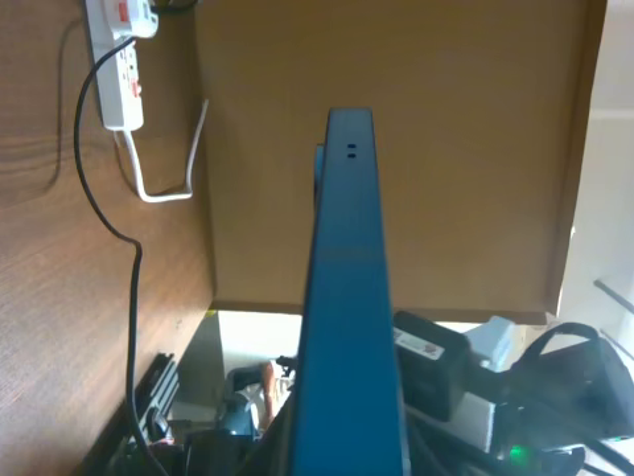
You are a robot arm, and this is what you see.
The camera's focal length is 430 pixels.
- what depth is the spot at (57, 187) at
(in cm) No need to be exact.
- 42 centimeters
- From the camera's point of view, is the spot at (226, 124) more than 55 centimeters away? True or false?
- true
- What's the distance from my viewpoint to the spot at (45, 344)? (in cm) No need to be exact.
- 41 centimeters
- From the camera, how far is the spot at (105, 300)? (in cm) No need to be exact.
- 51 centimeters
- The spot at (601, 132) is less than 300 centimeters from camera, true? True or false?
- true
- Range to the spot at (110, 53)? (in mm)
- 484 millimeters
